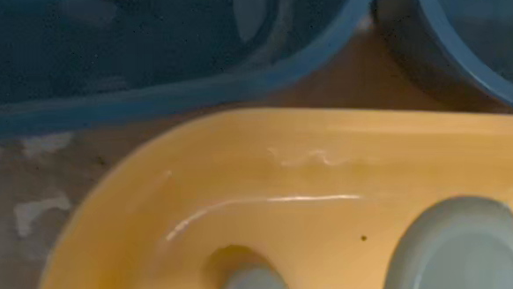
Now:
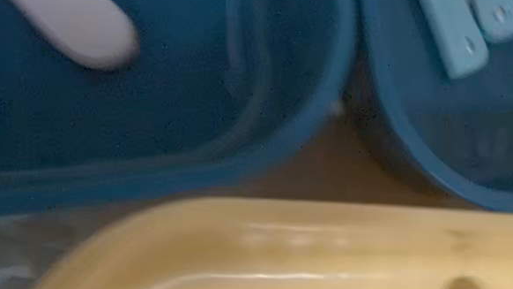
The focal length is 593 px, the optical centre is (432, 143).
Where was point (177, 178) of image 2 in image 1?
[213, 89]
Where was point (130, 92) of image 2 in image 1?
[149, 13]
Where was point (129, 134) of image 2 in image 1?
[154, 59]
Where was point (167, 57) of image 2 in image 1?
out of view
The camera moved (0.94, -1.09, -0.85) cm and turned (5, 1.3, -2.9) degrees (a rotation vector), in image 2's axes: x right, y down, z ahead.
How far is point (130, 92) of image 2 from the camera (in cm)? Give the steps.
Match in image 1: (149, 13)
Lens distortion: small, but non-square pixels can throw off triangulation
Depth by eye ≈ 20.8 cm
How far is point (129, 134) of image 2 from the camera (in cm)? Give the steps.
Match in image 1: (154, 59)
Lens distortion: small, but non-square pixels can throw off triangulation
Depth by eye ≈ 20.5 cm
